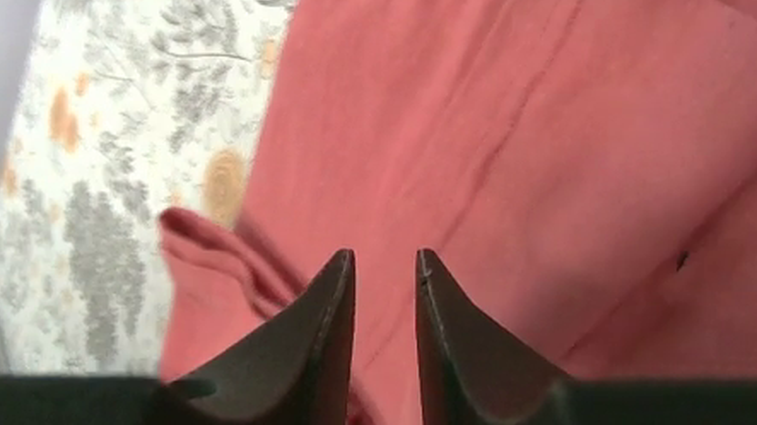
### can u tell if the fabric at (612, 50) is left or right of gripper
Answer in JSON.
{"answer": "right"}

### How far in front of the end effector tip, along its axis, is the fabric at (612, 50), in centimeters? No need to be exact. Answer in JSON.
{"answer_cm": 5}

